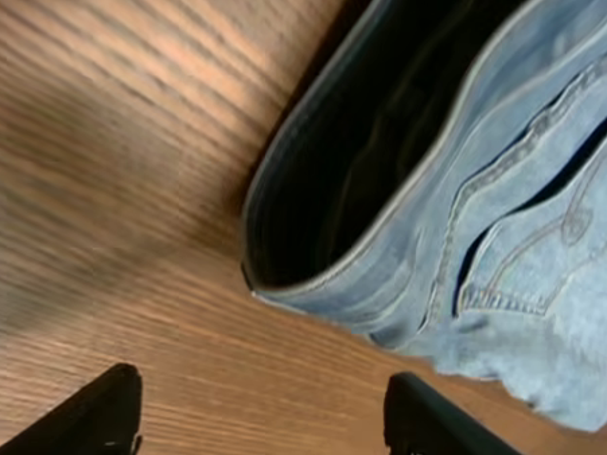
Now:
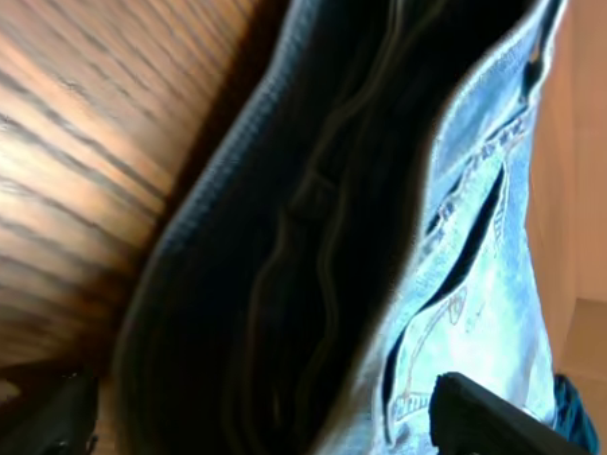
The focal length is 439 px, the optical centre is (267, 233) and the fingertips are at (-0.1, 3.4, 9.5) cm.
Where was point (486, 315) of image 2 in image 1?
out of view
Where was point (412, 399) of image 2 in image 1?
[497, 297]
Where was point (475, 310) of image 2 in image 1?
[605, 237]
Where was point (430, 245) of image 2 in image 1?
[515, 155]
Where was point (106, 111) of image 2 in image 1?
[254, 35]
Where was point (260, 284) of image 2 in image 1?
[353, 169]
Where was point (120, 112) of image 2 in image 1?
[262, 35]
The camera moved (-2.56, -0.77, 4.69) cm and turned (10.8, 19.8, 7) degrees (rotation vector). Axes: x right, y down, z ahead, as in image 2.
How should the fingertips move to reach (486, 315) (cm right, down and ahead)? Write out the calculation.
In image 1: out of view, so can't triangulate
Estimated depth ~ 30.9 cm
Right of the camera ~ 15.6 cm
Down from the camera ~ 5.9 cm
From the fingertips = (right, down, depth) - fingertips = (15.6, 5.9, 30.9) - (-0.1, 3.4, 9.5) = (15.7, 2.5, 21.4) cm
If I closed now, would that point be between the fingertips? no
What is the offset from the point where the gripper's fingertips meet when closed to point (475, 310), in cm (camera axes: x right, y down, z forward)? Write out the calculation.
In image 1: (605, 237)
Lens distortion: small
Corrected for the turn = (605, 237) rotated by (-10.8, -19.8, -7) degrees = (413, 287)
Shift in x = 413 - 475 = -62 px
Pixels from centre = 413 - 267 = 146 px
Depth = (focal length * move right - pixels from centre * move ahead) / shift = (439 * (-2.56) - 146 * 4.69) / (-62) = (-1123.84 - 684.74) / (-62) = -1808.58 / (-62) = 29.2 cm
Right of the camera ~ 14.0 cm
Down from the camera ~ 5.1 cm
From the fingertips = (right, down, depth) - fingertips = (14.0, 5.1, 29.2) - (-0.1, 3.4, 9.5) = (14.1, 1.7, 19.7) cm
If I closed now, would that point be between the fingertips? no
